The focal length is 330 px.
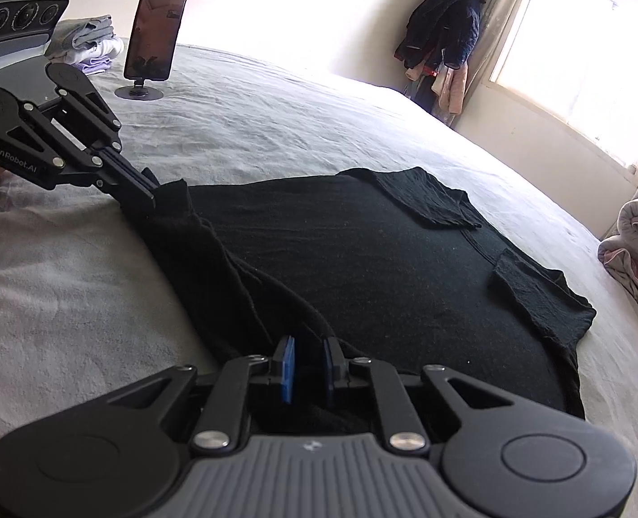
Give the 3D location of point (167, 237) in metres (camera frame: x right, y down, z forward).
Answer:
(-0.083, -0.012, 0.169)

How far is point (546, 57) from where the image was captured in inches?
71.46

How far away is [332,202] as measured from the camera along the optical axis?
314mm

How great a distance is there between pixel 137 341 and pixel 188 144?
0.25 metres

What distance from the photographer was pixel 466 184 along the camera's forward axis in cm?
62.7

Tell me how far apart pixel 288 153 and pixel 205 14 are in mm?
1684

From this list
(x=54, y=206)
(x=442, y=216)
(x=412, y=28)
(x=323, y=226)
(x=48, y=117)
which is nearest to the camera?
(x=48, y=117)

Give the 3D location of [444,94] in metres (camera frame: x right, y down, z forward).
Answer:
(0.993, -1.298, 2.279)

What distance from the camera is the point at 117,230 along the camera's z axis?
184 millimetres

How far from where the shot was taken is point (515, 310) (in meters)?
0.28

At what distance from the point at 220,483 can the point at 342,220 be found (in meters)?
0.26

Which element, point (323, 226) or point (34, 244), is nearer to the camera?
point (34, 244)

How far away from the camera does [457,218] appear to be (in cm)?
40.4

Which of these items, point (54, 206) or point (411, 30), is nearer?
point (54, 206)

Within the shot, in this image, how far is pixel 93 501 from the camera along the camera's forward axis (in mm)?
32

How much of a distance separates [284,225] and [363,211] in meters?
0.10

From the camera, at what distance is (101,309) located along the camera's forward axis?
0.14 metres

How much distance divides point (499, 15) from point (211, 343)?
3004mm

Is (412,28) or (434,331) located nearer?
(434,331)

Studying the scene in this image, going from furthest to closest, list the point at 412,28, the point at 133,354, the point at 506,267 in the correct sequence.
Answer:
1. the point at 412,28
2. the point at 506,267
3. the point at 133,354

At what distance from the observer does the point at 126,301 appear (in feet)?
0.48

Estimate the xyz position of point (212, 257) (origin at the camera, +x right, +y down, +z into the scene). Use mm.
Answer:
(-51, -1, 156)

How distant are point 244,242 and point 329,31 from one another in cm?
227.0
